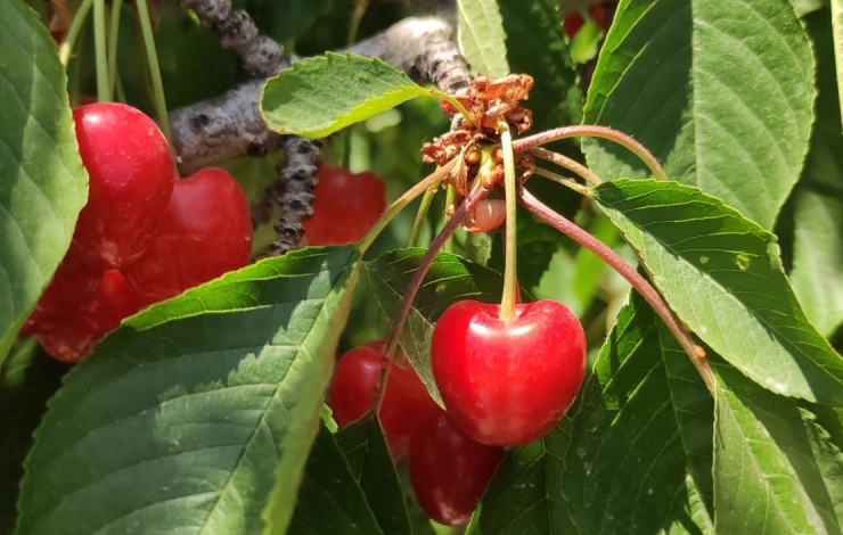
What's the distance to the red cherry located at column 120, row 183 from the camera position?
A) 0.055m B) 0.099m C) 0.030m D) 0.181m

D

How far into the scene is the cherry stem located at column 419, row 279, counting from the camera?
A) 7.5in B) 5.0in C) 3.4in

A

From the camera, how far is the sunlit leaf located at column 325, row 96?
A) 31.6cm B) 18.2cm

B

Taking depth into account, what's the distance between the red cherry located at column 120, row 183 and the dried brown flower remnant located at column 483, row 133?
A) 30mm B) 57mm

B

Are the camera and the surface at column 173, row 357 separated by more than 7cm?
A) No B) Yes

B

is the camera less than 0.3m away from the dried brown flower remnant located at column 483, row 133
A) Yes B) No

A

